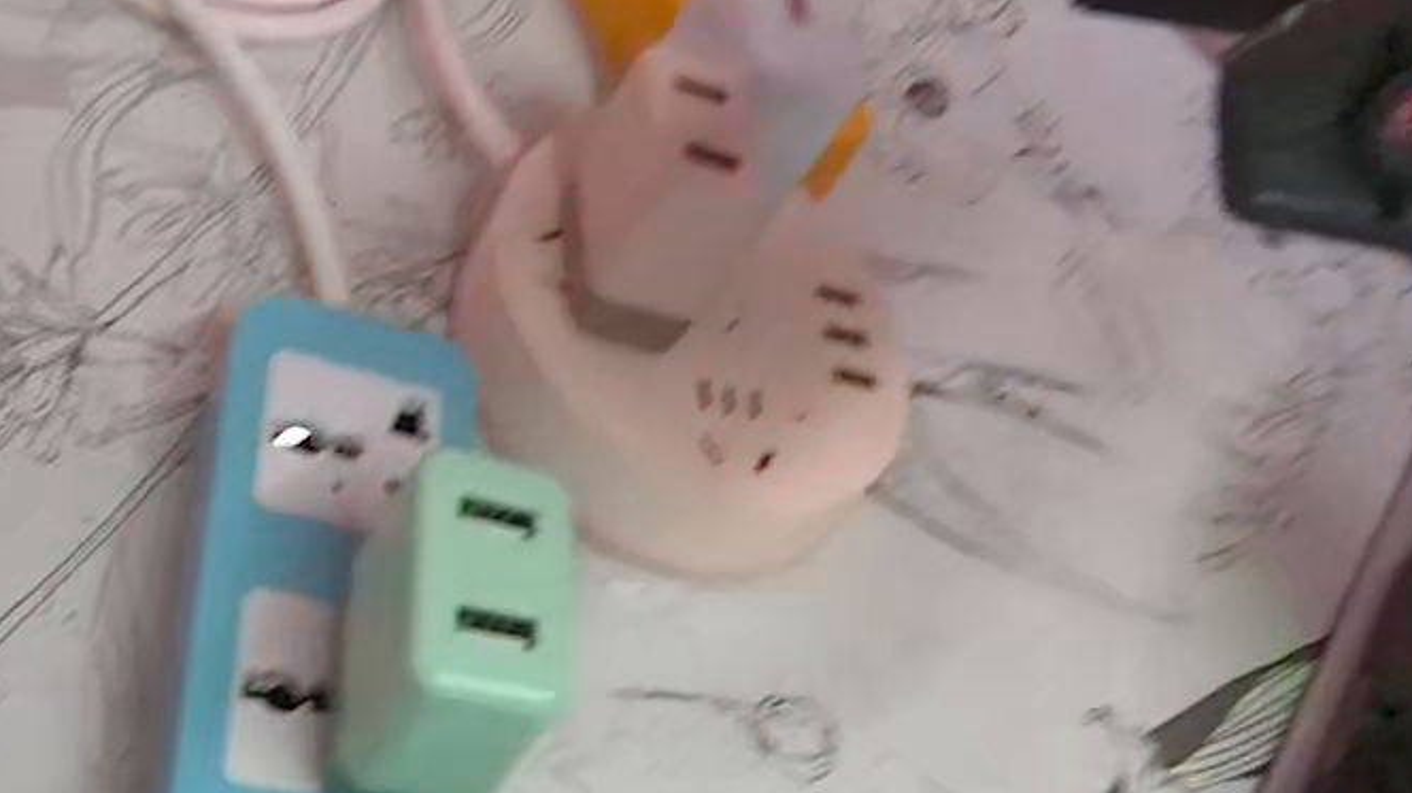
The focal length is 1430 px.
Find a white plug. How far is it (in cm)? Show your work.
Location: (713, 124)
Opposite edges: (622, 80), (789, 197)
Size in pixels = sqrt((789 - 622)^2 + (197 - 80)^2) = 204 px
Real size: about 4.0 cm
Distance from the camera = focal length * real size / size in pixels = 1430 * 4.0 / 204 = 28.0 cm
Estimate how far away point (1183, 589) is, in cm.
40.2
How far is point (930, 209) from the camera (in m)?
0.44
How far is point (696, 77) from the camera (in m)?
0.29
